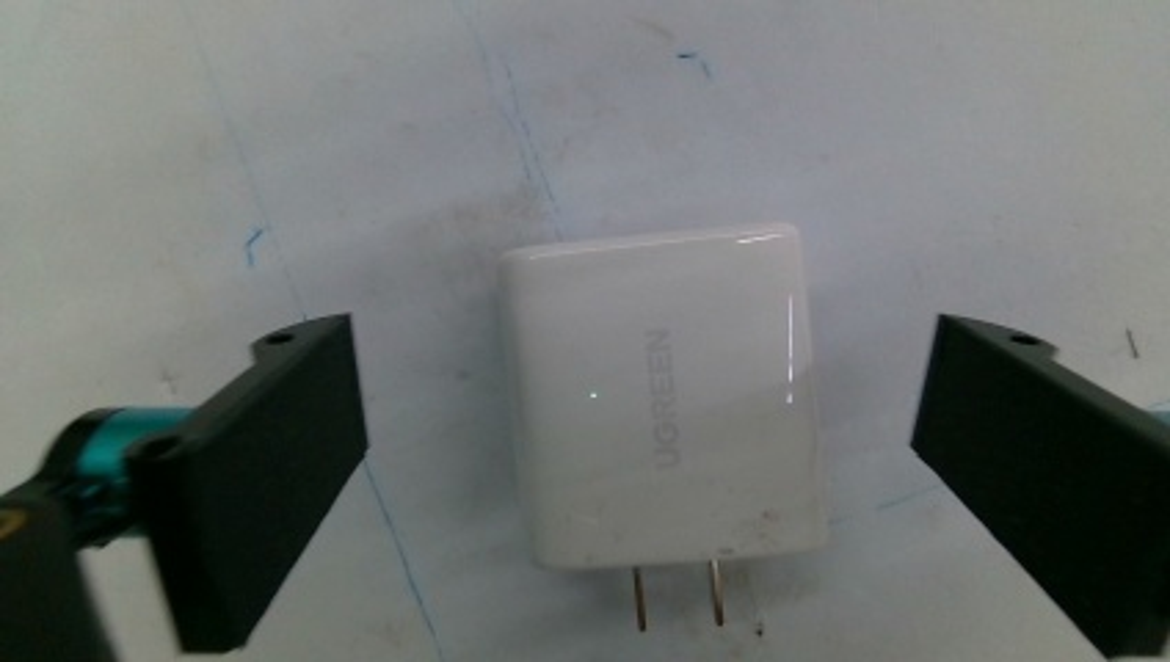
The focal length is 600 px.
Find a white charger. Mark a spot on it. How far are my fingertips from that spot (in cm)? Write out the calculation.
Where the fingertips would meet: at (636, 370), depth ≈ 11.4 cm
White charger: at (658, 395), depth ≈ 9.8 cm
Forward = object depth - fingertip depth = 9.8 - 11.4 = -1.6 cm
Right of the fingertips ≈ 0.2 cm
Down from the fingertips ≈ 0.3 cm
Total distance = √(forward² + right² + down²) = √((-1.6)² + 0.2² + 0.3²) = 1.6 cm
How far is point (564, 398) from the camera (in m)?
0.10
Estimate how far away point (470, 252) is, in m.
0.12
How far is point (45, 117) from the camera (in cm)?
12.2
